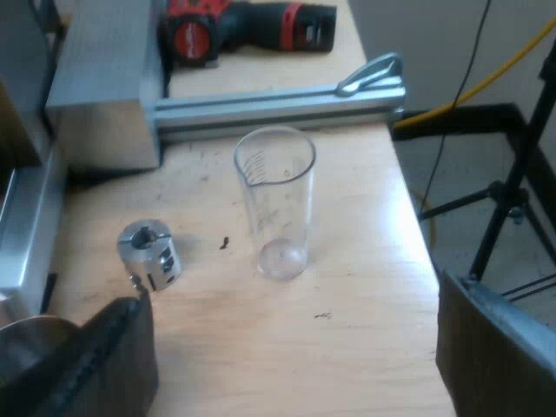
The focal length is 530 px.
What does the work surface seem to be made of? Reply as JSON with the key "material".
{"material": "wood"}
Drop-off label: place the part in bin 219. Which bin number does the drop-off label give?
Bin 219
Find the depth of the grey block at (x=104, y=82).
18.2 in.
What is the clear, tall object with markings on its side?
A measuring beaker
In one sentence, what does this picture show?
A robot gripper's view of a pale wooden work surface holding a clear measuring beaker, a small metal coupling, metal bars and blocks, and a red and black power tool.
